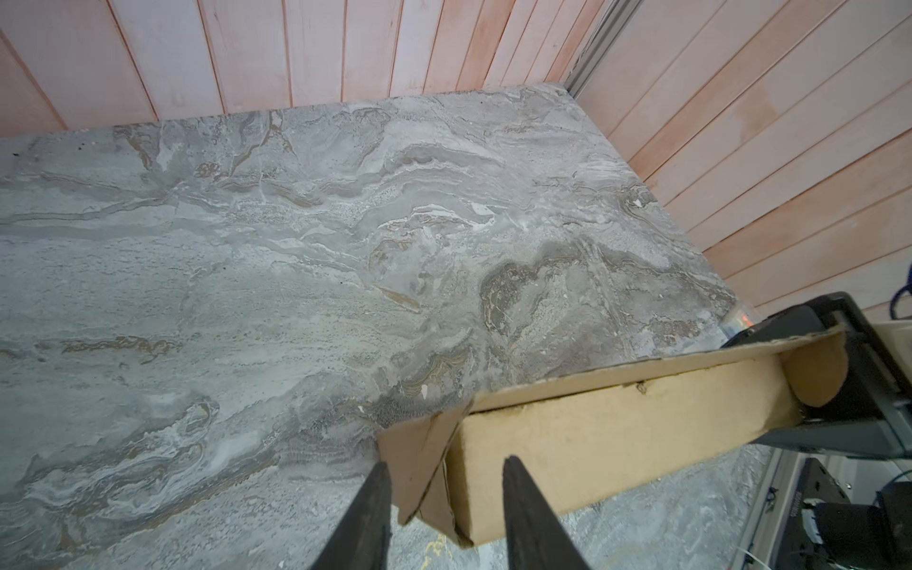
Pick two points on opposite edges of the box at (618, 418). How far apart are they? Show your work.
True size ≈ 6.3 cm
Opposite edges: (600, 369), (642, 483)
Apparent size = √((642 − 600)² + (483 − 369)²) = 121 px
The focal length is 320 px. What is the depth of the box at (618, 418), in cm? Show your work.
Depth = focal length × true size / apparent size = 320 × 6.3 / 121 = 16.7 cm
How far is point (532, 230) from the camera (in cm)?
47.4
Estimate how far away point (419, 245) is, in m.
0.390
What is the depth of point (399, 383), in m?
0.312
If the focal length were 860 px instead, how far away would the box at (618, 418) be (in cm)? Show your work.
Depth = focal length × true size / apparent size = 860 × 6.3 / 121 = 44.8 cm
